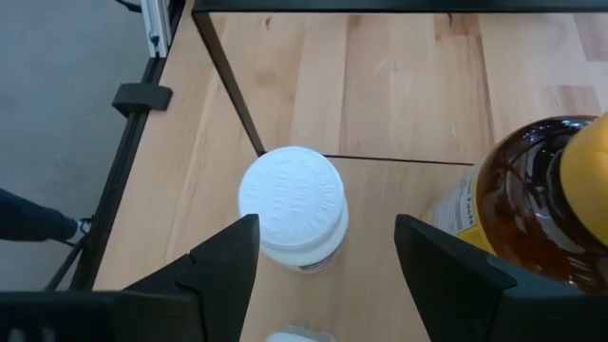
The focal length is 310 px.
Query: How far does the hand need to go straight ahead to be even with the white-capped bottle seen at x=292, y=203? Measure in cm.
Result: Approx. 1.9 cm.
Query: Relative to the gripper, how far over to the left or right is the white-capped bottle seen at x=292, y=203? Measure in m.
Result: Left: 0.015 m.
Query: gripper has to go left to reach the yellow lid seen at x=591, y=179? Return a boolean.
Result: False
